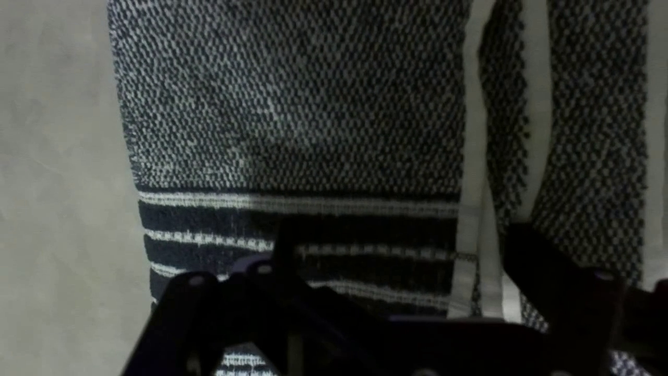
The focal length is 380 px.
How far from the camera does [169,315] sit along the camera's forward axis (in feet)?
0.303

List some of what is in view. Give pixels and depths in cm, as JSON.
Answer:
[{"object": "pale hems", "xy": [475, 131], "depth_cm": 14.4}]

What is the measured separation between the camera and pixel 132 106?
17.6cm

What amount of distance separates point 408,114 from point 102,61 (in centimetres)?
21.0

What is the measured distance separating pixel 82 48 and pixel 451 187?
251 millimetres

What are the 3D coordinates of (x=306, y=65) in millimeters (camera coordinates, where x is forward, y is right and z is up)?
(151, -11, 49)

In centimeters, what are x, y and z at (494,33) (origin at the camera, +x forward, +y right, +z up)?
(14.0, 5.9, 5.7)

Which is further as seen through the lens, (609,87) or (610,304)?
(609,87)

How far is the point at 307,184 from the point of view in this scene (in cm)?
16.4

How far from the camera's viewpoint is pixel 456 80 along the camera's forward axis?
0.471 ft

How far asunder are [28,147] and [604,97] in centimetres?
35.4

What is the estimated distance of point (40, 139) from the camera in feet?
0.912

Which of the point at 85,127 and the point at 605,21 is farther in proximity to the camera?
the point at 85,127

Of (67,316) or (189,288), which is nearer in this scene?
(189,288)

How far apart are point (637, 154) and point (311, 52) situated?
0.124 meters

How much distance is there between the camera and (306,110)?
0.155 meters

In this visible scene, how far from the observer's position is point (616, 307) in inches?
3.71

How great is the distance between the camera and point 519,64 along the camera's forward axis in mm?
139
